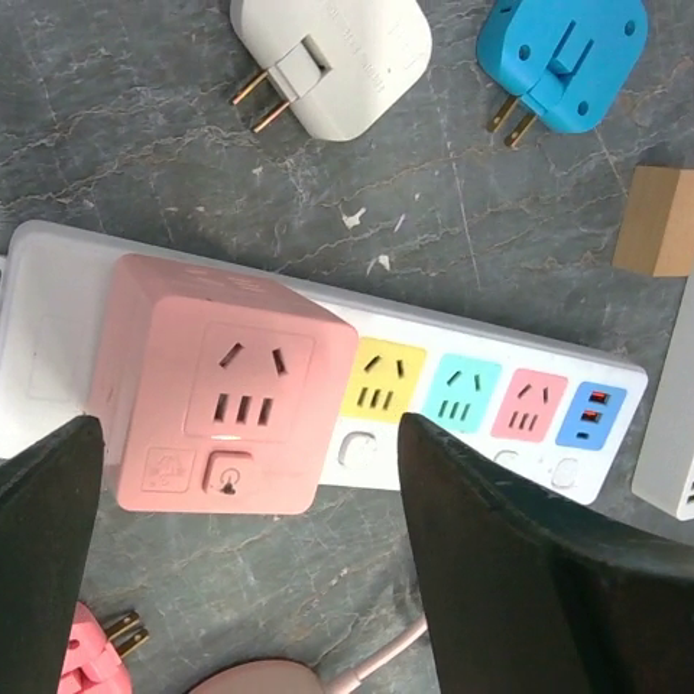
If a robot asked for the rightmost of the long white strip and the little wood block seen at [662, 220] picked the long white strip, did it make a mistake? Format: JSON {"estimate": "yes"}
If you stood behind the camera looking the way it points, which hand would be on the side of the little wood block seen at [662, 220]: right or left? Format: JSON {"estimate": "right"}
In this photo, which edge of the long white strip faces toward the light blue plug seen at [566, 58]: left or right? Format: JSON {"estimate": "right"}
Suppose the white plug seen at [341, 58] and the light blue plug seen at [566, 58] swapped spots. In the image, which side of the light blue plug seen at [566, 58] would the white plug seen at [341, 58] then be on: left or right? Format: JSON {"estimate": "right"}
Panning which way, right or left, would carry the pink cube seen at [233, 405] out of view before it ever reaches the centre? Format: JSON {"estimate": "right"}
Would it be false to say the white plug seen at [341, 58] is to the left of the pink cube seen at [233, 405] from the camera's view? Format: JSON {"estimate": "yes"}
